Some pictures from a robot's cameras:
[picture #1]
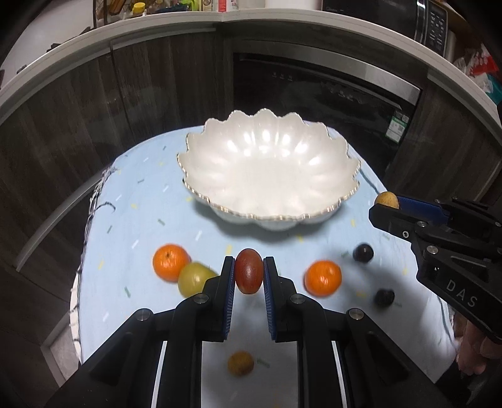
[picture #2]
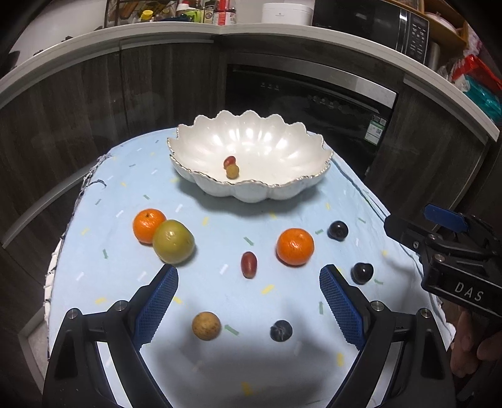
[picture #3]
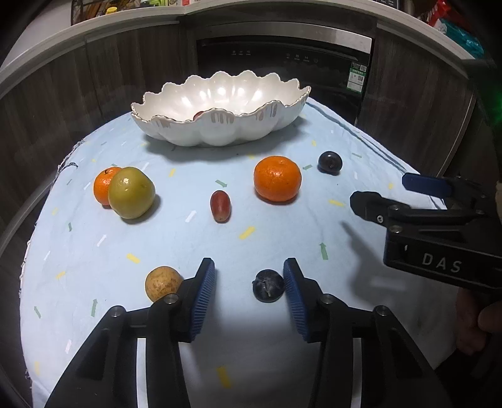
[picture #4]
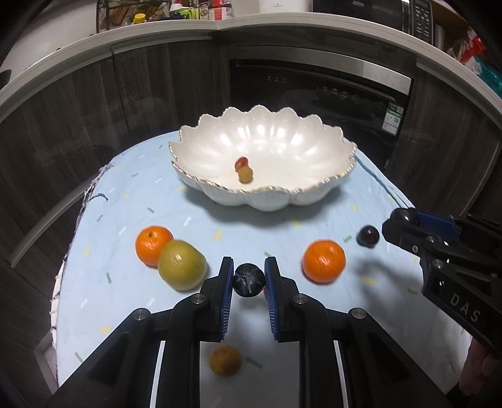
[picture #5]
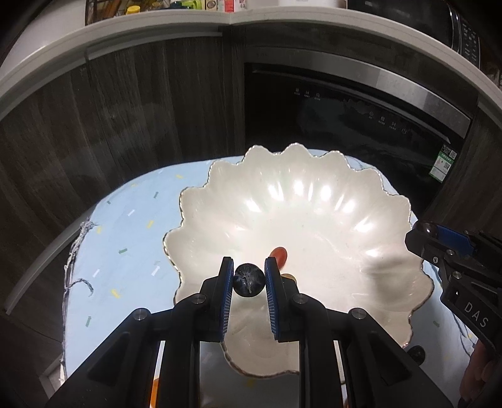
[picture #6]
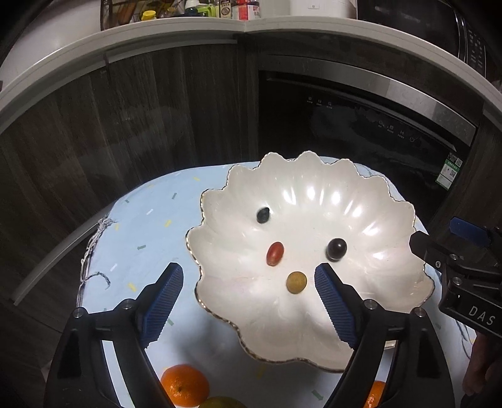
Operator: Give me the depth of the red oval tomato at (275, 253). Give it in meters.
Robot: 0.218 metres
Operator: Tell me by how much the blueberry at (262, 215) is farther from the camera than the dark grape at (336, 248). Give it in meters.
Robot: 0.055 metres
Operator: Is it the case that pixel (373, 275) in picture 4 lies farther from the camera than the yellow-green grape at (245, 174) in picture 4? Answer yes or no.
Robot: No
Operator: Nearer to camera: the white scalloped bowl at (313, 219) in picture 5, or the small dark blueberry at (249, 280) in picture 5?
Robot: The small dark blueberry
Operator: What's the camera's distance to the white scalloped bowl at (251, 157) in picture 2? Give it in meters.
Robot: 0.378 metres
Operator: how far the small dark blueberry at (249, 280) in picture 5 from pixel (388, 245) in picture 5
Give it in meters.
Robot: 0.198 metres
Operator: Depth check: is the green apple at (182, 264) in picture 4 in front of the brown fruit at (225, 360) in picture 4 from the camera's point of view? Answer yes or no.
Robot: No
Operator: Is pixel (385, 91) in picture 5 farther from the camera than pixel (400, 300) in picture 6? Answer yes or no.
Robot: Yes
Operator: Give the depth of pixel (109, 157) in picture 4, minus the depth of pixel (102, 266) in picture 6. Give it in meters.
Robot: 0.220 metres
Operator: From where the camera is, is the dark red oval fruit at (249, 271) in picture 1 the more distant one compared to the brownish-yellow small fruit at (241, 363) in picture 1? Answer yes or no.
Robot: No
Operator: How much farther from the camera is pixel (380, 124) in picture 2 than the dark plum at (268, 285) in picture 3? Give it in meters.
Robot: 0.275 metres
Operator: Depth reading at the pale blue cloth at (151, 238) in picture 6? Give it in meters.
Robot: 0.258 metres
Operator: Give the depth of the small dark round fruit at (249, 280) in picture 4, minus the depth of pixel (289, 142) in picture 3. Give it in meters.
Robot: -0.145 metres
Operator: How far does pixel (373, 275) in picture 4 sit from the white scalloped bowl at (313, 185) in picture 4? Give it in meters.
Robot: 0.125 metres
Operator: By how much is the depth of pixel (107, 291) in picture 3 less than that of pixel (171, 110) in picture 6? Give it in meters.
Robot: 0.270 metres
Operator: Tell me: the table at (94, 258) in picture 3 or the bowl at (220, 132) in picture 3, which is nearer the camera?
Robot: The table
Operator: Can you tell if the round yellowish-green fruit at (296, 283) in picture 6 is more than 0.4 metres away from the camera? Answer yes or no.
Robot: No
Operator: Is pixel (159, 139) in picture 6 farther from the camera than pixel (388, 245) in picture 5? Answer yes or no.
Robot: Yes
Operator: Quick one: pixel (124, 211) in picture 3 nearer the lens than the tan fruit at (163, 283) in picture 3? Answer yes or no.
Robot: No
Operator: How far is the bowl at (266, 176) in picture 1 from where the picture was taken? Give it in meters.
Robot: 0.327 metres
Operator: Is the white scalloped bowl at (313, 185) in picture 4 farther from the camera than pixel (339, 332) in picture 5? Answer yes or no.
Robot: Yes
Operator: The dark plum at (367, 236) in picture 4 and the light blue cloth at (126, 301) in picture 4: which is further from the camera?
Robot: The dark plum
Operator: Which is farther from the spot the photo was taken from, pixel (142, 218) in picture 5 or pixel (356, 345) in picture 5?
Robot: Pixel (142, 218) in picture 5
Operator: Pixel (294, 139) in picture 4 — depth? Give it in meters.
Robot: 0.353 metres
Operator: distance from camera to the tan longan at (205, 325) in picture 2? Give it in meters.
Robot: 0.146 metres
